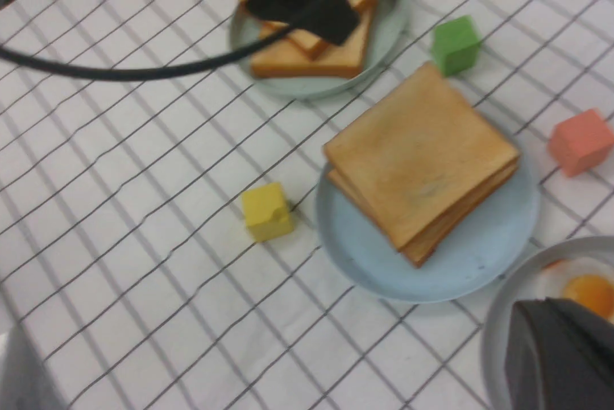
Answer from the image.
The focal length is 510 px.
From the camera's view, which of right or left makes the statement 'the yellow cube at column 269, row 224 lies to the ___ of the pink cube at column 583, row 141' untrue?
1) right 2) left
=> 1) right
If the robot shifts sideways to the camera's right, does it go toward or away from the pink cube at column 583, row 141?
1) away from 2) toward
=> 2) toward
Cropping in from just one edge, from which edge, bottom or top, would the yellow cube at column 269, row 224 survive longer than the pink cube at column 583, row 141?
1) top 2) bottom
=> 1) top
